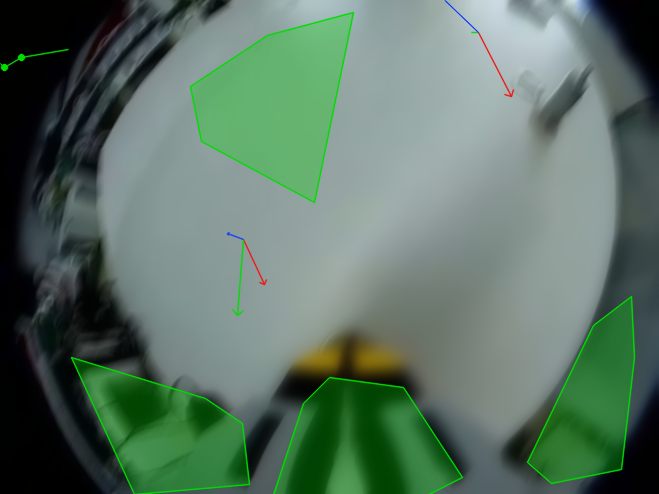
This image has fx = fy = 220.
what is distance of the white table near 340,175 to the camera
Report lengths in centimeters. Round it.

14 cm

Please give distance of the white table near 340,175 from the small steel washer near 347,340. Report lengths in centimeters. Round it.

11 cm

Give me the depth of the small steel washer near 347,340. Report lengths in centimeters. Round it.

13 cm

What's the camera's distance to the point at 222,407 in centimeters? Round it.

15 cm

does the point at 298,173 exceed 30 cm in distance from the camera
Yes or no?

no

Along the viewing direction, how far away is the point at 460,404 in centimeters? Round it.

11 cm

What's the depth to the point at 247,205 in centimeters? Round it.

16 cm

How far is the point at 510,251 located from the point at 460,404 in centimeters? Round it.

12 cm

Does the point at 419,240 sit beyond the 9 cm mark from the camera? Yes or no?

yes

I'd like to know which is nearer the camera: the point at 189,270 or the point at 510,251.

the point at 510,251

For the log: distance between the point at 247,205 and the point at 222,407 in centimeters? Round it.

19 cm

